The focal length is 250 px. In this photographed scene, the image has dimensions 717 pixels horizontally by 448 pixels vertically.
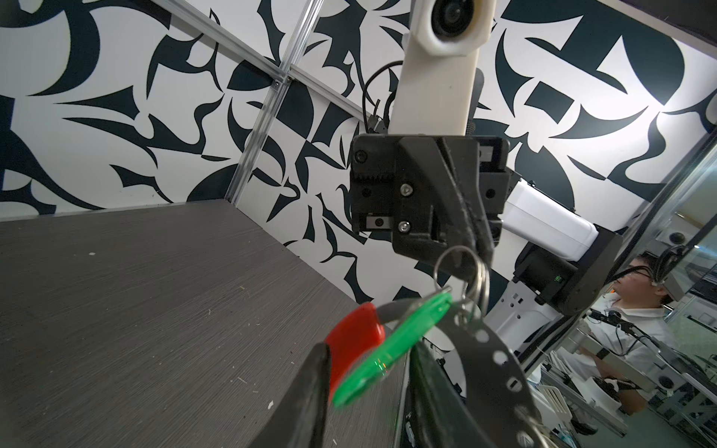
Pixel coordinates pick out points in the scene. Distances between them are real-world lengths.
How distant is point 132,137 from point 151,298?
1.085ft

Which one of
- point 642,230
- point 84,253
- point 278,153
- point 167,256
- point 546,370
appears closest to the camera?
point 84,253

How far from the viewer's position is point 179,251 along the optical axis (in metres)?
0.540

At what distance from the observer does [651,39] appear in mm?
570

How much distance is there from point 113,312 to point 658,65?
45.66 inches

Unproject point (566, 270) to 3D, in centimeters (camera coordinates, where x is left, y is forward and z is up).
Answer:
(-28.2, 35.6, -7.5)

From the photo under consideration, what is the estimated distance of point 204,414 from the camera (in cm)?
33.3

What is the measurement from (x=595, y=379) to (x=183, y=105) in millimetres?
1689

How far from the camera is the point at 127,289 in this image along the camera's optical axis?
41.2cm

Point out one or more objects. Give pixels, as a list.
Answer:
- small silver ring [481, 286]

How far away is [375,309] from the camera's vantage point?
94 mm

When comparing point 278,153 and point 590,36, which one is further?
point 278,153

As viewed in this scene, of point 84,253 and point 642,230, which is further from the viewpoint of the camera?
point 642,230

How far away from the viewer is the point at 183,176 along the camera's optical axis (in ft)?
2.238

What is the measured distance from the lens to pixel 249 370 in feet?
1.349

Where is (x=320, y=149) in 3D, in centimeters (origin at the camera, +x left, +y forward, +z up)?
(15.0, 79.6, 19.4)

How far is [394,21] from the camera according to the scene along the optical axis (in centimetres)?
70.1

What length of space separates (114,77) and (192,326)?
0.441 metres
